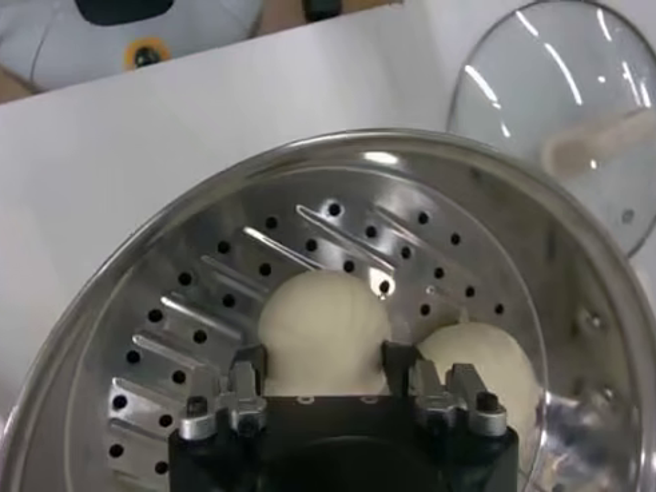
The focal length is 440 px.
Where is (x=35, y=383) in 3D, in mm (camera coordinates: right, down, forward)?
(-98, 46, 141)

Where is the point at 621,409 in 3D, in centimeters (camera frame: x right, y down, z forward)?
(15.6, 8.7, 23.8)

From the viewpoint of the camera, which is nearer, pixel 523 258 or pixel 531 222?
pixel 531 222

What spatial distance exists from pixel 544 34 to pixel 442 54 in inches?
4.76

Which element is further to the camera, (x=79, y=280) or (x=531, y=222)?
(x=79, y=280)

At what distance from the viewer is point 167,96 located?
1.145 ft

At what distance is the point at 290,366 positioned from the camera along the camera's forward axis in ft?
0.697

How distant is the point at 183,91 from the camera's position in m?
0.353

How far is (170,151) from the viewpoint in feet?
1.150

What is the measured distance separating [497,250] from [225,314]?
0.167m

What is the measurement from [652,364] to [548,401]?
0.077m

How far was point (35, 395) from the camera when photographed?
14.3 centimetres

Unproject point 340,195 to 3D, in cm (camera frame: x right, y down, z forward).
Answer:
(0.6, -2.7, 24.3)

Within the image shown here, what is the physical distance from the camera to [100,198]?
13.21 inches

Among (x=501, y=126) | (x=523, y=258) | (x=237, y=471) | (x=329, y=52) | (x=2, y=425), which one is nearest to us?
(x=237, y=471)

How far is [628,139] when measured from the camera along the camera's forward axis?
1.373ft

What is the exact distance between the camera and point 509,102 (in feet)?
1.471

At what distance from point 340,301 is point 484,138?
0.293 m

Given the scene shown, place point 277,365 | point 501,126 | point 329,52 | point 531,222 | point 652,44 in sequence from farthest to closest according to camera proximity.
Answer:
point 652,44
point 501,126
point 329,52
point 531,222
point 277,365

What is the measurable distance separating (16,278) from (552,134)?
1.669ft

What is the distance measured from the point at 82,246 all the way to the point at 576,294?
0.340 metres

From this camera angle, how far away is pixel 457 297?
0.883 ft

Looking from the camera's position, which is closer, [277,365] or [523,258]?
[277,365]
